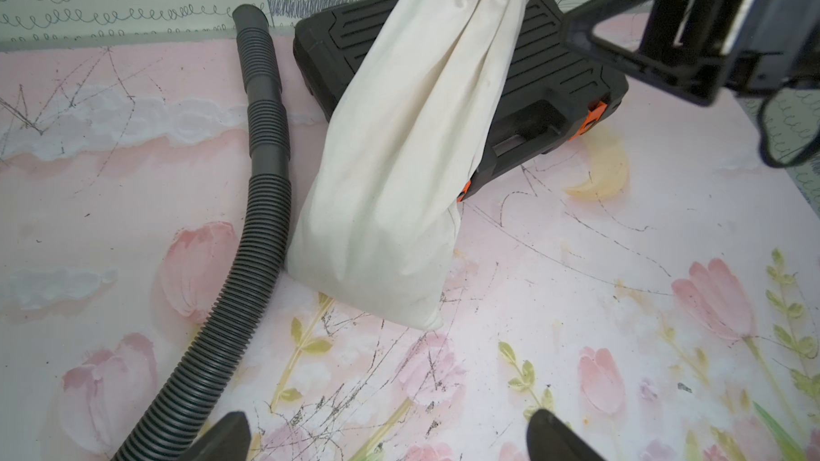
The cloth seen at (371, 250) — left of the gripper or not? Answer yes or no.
Yes
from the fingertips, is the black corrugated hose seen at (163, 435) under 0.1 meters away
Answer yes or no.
No
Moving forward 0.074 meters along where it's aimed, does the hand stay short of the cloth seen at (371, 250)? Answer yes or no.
Yes
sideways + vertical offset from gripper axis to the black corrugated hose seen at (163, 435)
Left: 0.182 meters, down: 0.145 meters
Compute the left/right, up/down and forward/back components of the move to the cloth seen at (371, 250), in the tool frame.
Left: 0.014 meters, down: 0.021 meters, forward: 0.163 meters
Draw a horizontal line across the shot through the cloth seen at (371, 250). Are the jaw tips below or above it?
Below
